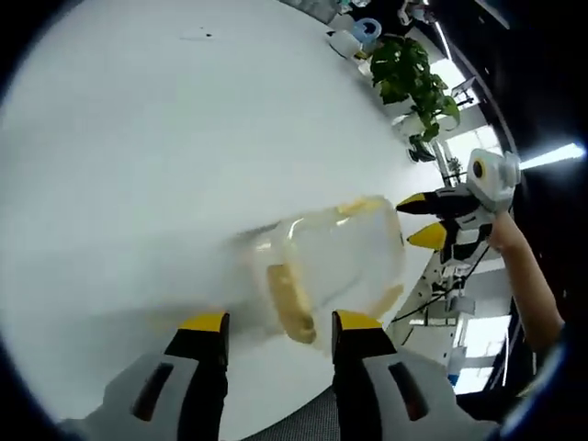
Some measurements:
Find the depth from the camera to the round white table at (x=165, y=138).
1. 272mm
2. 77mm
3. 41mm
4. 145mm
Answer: 4
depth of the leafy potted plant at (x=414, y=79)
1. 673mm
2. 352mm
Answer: 2
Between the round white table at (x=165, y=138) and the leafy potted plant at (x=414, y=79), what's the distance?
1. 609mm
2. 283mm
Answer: 1
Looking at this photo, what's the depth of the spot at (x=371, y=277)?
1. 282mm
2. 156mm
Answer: 1
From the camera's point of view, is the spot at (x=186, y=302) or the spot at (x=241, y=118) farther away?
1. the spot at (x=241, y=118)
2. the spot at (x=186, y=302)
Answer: 1
